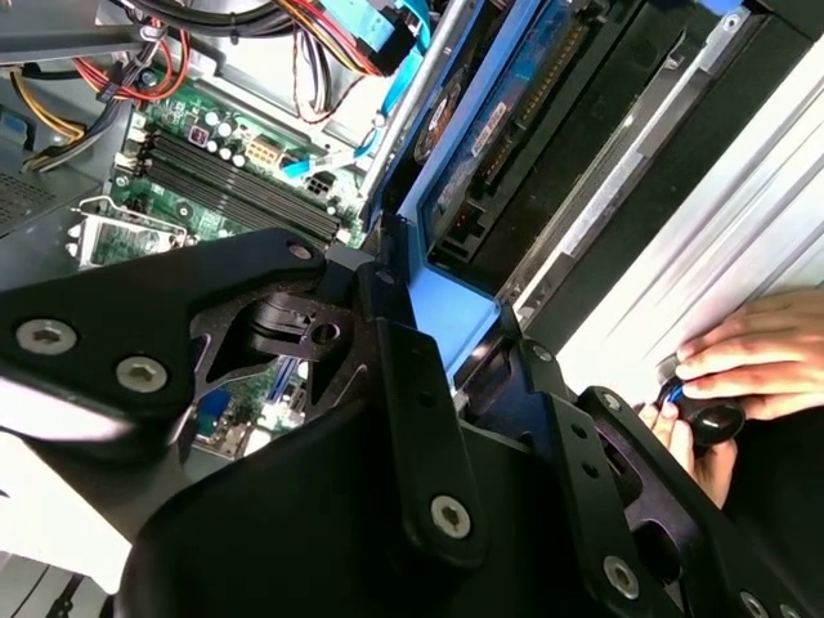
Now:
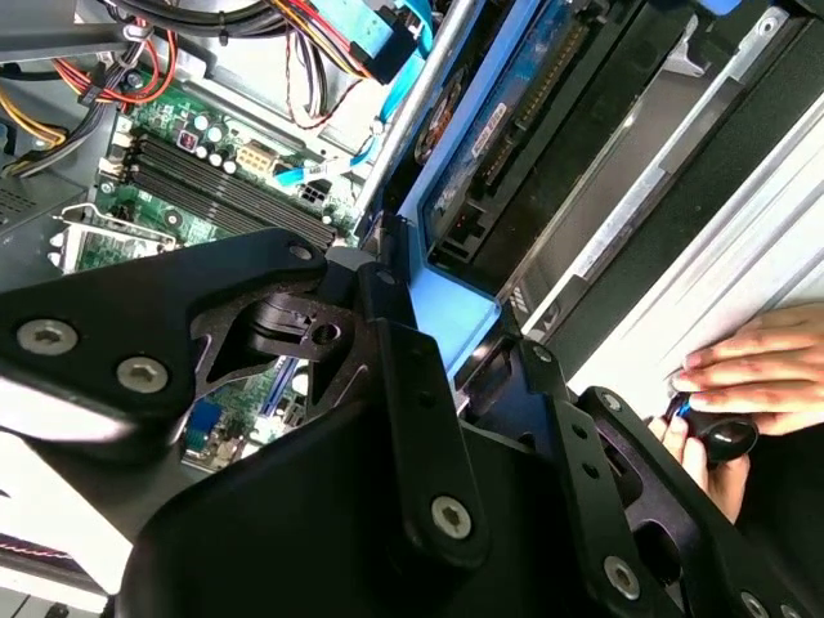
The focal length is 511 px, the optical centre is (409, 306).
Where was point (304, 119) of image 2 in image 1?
[309, 114]
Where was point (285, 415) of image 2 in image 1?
[291, 400]
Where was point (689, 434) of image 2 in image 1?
[678, 418]
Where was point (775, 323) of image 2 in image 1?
[761, 309]
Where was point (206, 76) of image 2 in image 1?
[216, 74]
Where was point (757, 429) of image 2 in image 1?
[744, 413]
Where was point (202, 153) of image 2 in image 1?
[213, 148]
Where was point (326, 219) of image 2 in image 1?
[330, 210]
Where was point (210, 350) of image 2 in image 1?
on the gripper
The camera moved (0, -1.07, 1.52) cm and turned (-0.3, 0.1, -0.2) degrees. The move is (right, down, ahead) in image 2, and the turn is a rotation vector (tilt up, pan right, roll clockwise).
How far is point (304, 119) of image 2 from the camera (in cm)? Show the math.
Same point in image 1: (309, 114)
Lens distortion: small
Without the rotation = (309, 114) rotated by (0.3, -0.1, 0.2) degrees = (309, 111)
Parallax in y = 111 - 119 = -8 px, too small to triangulate
Estimated depth ≈ 29.8 cm
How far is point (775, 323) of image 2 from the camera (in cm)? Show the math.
Same point in image 1: (761, 309)
Lens distortion: small
Without the rotation = (761, 309) rotated by (0.3, -0.1, 0.2) degrees = (760, 308)
Parallax in x = 760 - 775 = -15 px
Pixels from centre = 760 - 409 = 351 px
Depth = (focal length × move right - pixels from centre × move ahead) / parallax = (511 × 0 - 351 × 1.52) / (-15) = (0 - 533.52) / (-15) = -533.52 / (-15) = 35.6 cm
